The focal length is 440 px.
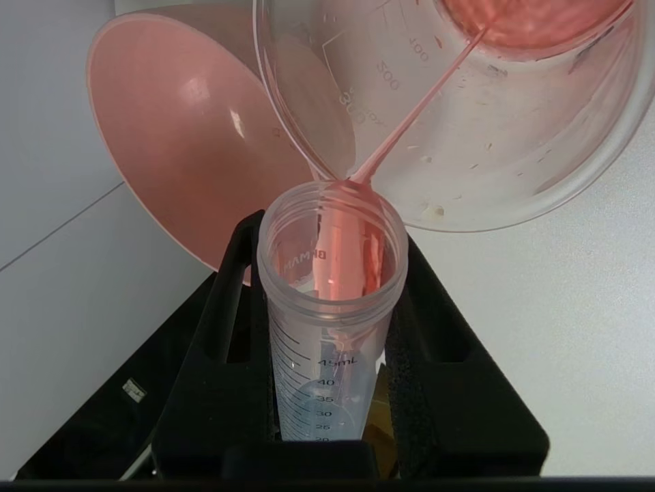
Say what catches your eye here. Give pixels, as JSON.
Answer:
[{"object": "beaker", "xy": [534, 137]}]

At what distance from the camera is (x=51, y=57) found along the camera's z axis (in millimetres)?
257

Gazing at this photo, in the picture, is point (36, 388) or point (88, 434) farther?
point (88, 434)

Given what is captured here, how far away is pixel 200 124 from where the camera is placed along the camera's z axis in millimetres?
266

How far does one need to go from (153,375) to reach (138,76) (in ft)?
3.247

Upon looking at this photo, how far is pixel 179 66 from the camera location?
224 mm

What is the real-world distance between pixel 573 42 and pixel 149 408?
3.568ft

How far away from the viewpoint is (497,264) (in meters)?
0.256

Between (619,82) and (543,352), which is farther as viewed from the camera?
(543,352)

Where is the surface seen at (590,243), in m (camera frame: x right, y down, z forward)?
(0.123, -0.001, 0.219)

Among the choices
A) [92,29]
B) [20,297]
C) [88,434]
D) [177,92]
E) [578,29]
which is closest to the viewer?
[578,29]

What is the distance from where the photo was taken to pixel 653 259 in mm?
208

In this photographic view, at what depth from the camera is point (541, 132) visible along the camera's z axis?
0.640ft

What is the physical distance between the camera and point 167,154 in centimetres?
26.6

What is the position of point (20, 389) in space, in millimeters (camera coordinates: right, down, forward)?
(-330, 155, 440)

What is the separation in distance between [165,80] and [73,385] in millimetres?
488

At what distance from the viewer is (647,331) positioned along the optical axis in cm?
23.4

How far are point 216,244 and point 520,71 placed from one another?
0.183 meters
